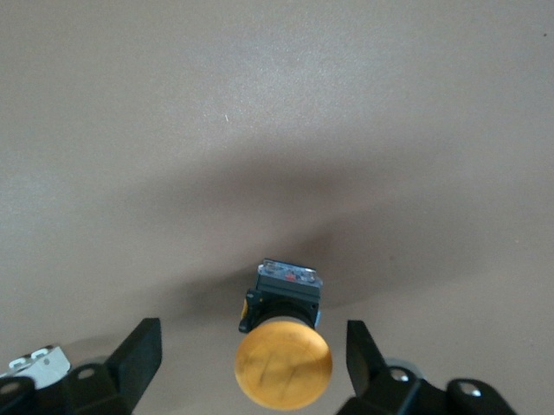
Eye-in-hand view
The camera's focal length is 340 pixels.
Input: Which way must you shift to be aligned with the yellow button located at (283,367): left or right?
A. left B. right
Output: B. right
